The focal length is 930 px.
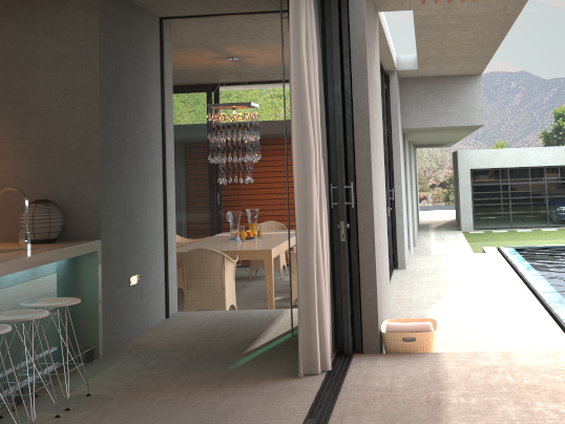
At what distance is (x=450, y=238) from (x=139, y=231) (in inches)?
843

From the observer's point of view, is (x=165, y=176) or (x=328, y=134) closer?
(x=328, y=134)

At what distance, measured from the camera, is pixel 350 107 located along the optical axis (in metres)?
7.18

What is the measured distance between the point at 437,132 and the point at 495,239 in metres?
8.94

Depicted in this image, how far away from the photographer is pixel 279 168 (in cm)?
2017

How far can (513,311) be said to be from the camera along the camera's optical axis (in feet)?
35.2

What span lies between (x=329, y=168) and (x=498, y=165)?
25.4 m

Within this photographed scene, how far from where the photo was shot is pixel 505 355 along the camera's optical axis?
22.8ft

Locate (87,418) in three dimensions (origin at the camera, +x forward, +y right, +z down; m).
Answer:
(5.72, -1.13, 1.18)

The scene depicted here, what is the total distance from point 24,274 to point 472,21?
229 inches

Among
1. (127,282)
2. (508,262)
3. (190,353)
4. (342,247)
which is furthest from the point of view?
(508,262)

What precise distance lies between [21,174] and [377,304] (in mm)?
3013

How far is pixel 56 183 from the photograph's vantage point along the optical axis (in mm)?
7558

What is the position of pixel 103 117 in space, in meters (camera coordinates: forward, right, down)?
(7.56, -1.45, -0.77)

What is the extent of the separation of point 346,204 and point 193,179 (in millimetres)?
9800

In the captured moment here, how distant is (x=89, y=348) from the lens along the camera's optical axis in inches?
287

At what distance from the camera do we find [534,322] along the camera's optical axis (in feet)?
32.6

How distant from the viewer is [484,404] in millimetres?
5612

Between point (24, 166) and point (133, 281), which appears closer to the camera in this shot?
point (24, 166)

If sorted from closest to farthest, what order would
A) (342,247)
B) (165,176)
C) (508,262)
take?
(342,247), (165,176), (508,262)

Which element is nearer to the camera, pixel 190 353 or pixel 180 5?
pixel 190 353

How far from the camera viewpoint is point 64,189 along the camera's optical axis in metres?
7.55

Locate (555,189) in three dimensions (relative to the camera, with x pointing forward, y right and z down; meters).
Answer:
(31.70, 9.36, -0.75)
